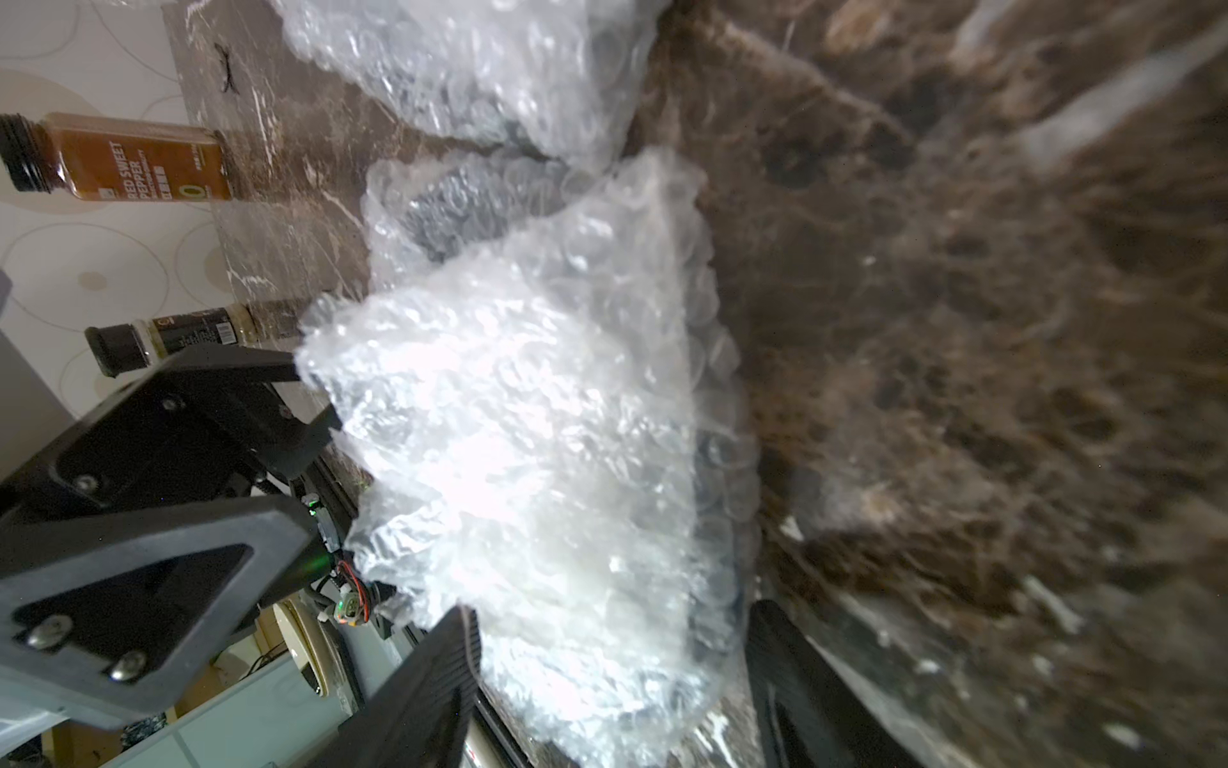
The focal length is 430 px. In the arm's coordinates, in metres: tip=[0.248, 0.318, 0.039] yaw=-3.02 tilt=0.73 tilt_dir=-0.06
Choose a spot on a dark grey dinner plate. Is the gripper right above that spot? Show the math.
Dark grey dinner plate: at (459, 213)
Spot straight below the gripper: (614, 626)
Offset right in the picture: about -0.054 m
Offset up in the picture: about 0.080 m
Picture right, in the arm's axes = (cos(yaw), sin(yaw)) = (cos(-3.02), sin(-3.02)) = (-0.993, -0.121)
Picture up, in the arm's axes = (-sin(yaw), cos(yaw)) = (0.121, -0.993)
Move = offset right * picture right + offset up * picture up = -0.054 * (-0.993, -0.121) + 0.080 * (0.121, -0.993) = (0.063, -0.073) m
New position = tip + move = (0.248, 0.318) + (0.063, -0.073) = (0.311, 0.245) m
Distance to move = sqrt(0.063^2 + (-0.073)^2) = 0.096 m
Lined up (within 0.02 m)? 0.096 >= 0.02, so no
